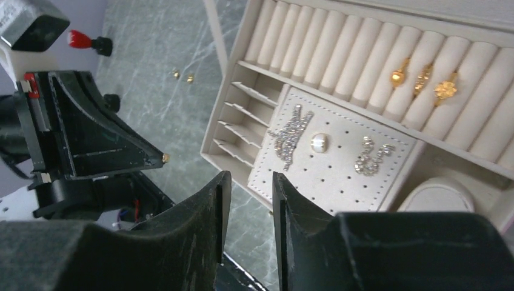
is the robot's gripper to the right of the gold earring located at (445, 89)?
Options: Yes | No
No
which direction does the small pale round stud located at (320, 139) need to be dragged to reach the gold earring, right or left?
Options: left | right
right
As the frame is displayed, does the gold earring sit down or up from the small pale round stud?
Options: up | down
up
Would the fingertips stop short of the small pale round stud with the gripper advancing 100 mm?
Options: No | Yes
No
